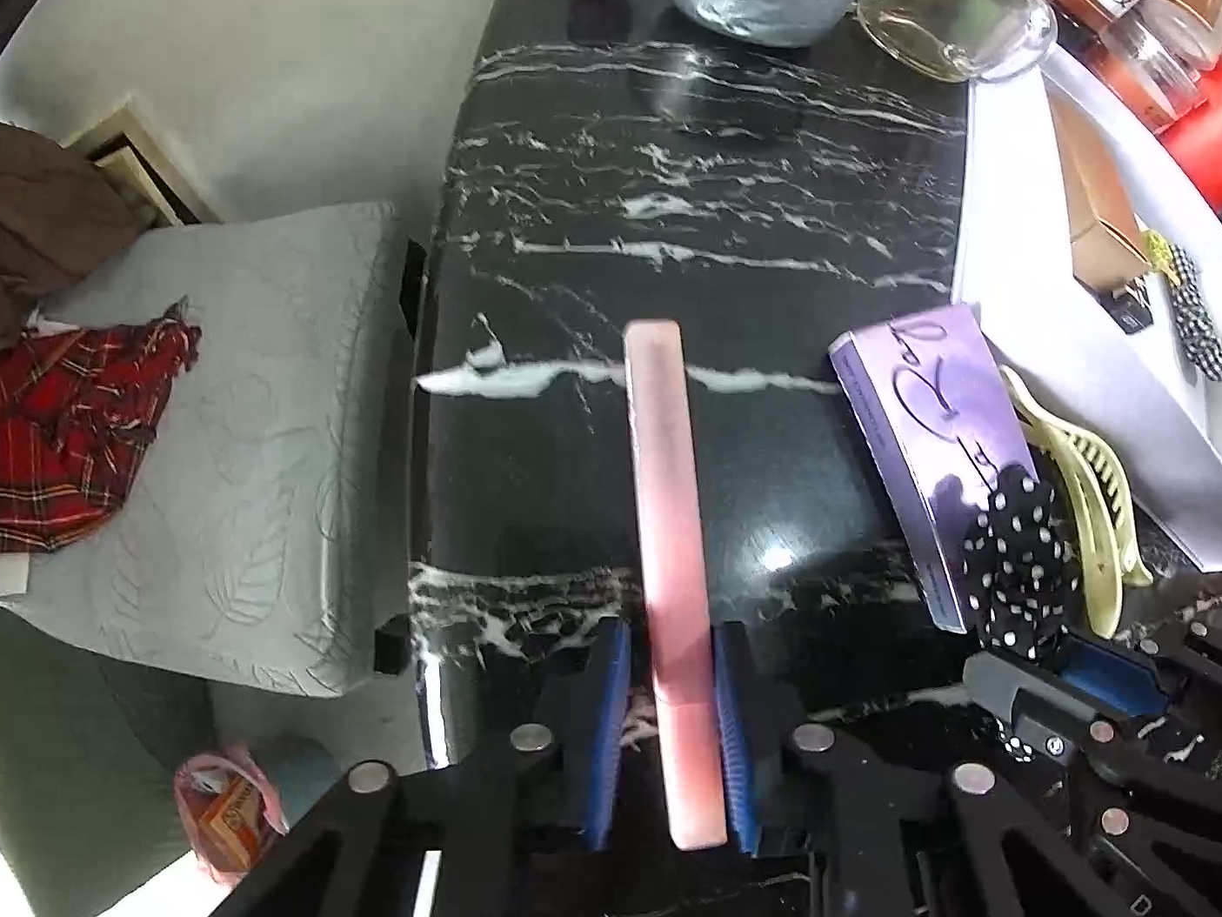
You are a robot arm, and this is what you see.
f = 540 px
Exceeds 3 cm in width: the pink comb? No.
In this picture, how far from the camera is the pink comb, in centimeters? ~12.8 cm.
